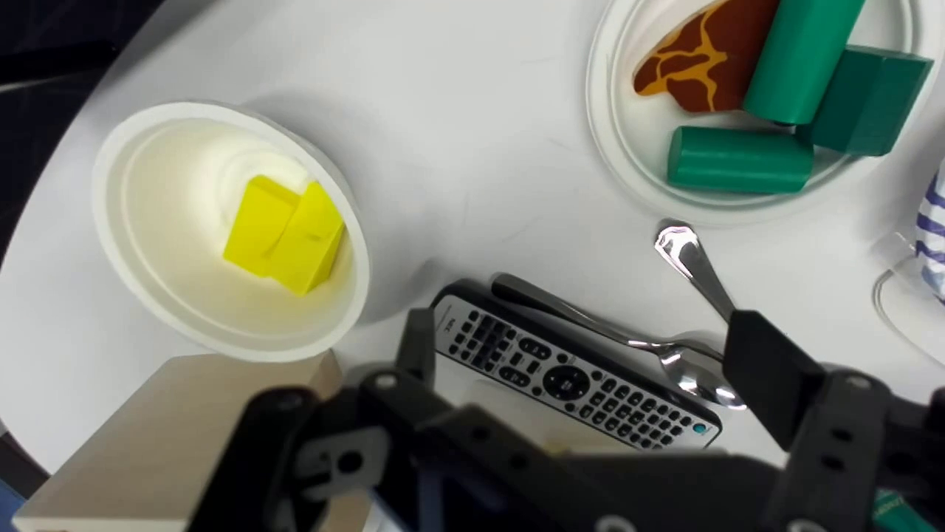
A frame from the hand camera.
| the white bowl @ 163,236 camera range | 31.6 centimeters. |
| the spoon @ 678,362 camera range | 34.1 centimeters. |
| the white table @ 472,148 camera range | 29.9 centimeters. |
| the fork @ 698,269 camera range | 31.3 centimeters. |
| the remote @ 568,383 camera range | 33.7 centimeters. |
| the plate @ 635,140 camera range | 27.7 centimeters. |
